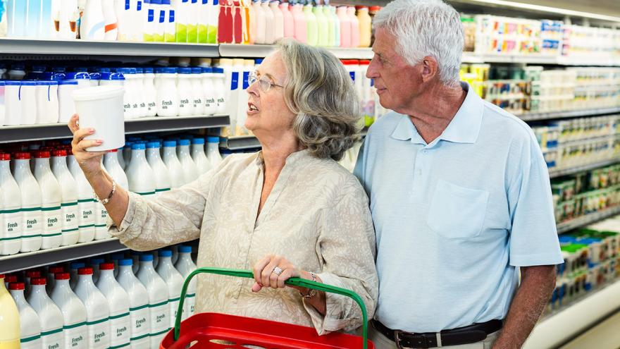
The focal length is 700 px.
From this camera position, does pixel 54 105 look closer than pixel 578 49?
Yes

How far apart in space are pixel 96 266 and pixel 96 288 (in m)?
0.17

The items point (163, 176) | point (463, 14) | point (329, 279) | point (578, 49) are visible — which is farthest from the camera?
point (578, 49)

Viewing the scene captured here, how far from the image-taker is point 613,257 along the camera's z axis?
18.9 ft

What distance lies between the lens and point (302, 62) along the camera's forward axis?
6.33 feet

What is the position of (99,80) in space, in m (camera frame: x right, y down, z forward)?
(-0.82, -0.36, 2.74)

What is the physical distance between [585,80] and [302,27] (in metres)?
3.24

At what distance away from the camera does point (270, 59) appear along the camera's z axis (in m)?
1.97

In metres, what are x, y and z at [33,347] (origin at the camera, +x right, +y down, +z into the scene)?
(-1.03, 0.65, 2.62)

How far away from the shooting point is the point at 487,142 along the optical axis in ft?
6.19

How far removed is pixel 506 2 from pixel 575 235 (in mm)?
2212

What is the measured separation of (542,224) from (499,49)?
325 centimetres

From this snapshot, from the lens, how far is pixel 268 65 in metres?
1.95

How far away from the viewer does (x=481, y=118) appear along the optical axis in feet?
6.31

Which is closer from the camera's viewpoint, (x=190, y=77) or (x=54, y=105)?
(x=54, y=105)

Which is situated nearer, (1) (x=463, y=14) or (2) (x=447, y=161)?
(2) (x=447, y=161)

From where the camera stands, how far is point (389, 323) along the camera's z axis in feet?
6.41

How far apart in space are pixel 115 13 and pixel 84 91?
47.8 inches

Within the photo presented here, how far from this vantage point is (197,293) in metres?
1.97

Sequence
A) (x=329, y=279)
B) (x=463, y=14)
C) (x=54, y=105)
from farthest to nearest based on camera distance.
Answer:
(x=463, y=14)
(x=54, y=105)
(x=329, y=279)

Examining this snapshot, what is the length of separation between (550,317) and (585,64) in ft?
7.87

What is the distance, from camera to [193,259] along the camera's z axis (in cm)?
345

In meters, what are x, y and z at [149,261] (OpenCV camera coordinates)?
(-0.70, 0.38, 3.05)
